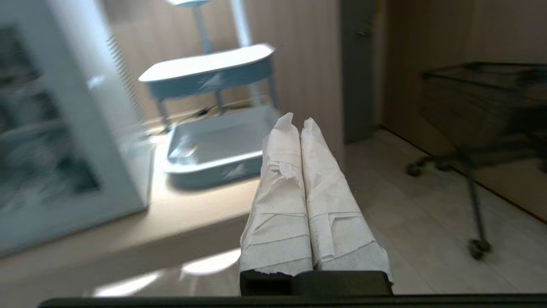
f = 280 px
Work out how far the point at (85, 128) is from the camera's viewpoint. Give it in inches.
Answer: ~20.2 inches
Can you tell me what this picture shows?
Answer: A gripper with two whitish wrapped fingers points into a room with blue-grey tiered trays on a pale surface, a glass-fronted cabinet on the left and a dark wheeled cart on the right.
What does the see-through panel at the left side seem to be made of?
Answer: Glass or clear plastic
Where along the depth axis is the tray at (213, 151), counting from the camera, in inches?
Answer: ~32.6 inches
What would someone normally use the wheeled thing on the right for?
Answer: Carrying goods around
